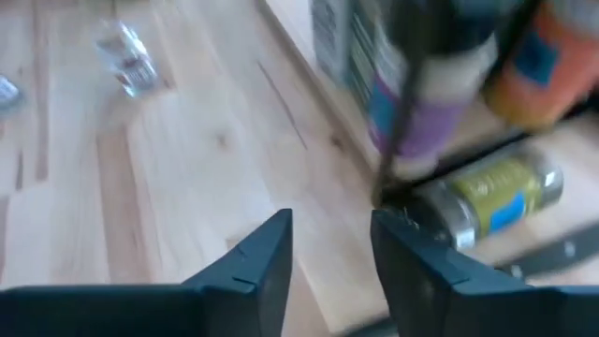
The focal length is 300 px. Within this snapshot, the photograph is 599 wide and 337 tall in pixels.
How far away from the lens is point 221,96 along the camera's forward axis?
0.302m

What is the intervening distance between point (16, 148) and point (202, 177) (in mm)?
198

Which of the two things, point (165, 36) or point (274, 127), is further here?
point (165, 36)

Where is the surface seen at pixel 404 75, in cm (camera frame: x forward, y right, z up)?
(12.1, 3.9, 3.8)

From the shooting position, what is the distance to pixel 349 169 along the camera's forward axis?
248 mm

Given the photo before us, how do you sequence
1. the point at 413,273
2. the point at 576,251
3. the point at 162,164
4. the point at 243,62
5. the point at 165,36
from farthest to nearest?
the point at 165,36, the point at 243,62, the point at 162,164, the point at 576,251, the point at 413,273

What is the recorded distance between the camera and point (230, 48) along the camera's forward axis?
33.7 cm

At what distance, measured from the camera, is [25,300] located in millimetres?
35

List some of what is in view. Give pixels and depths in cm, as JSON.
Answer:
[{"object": "yellow-labelled jar", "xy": [496, 200], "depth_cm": 18.3}]

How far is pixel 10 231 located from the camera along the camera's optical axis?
247 millimetres

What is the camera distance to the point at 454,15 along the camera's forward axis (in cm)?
9.8

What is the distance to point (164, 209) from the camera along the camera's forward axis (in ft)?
0.804

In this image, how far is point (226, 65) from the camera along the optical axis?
32.5 cm

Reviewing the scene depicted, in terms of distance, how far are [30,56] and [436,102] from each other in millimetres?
465

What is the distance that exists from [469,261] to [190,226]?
21.2cm

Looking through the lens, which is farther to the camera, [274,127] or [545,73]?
[274,127]

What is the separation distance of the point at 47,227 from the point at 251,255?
267mm

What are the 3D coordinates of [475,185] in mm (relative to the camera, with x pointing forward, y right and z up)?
(187, 105, -10)
